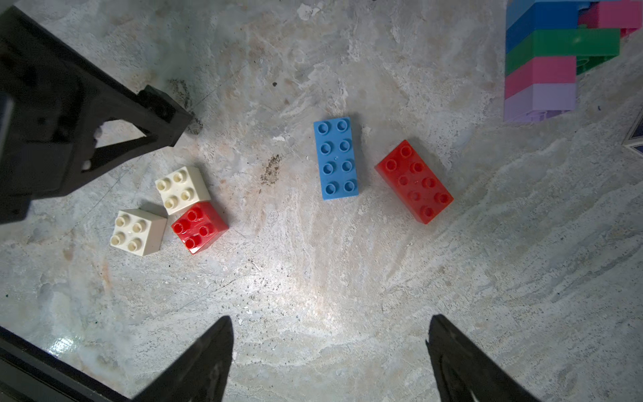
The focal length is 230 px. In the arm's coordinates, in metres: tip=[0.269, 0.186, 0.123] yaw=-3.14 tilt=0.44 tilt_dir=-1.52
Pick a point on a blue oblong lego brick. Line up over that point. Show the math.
Blue oblong lego brick: at (333, 131)
Where the gripper would land: (331, 252)
Offset right in the picture ≈ 0.000 m
Offset up in the picture ≈ 0.100 m
Picture right, in the arm's axes = (cos(yaw), sin(yaw)) = (cos(-3.14), sin(-3.14)) = (-1.000, -0.002)
Picture up, in the arm's axes = (-sin(yaw), cos(yaw)) = (0.002, -1.000)
Move = offset right · picture right + offset up · picture up = 0.000 · (-1.000, -0.002) + 0.100 · (0.002, -1.000) = (0.000, -0.100) m
Target = tip + move = (0.269, 0.186) + (0.000, -0.100) = (0.269, 0.086) m
Distance to move = √(0.000² + (-0.100)²) = 0.100 m
Lined up to begin with (within 0.02 m)? 0.100 ≥ 0.02, so no
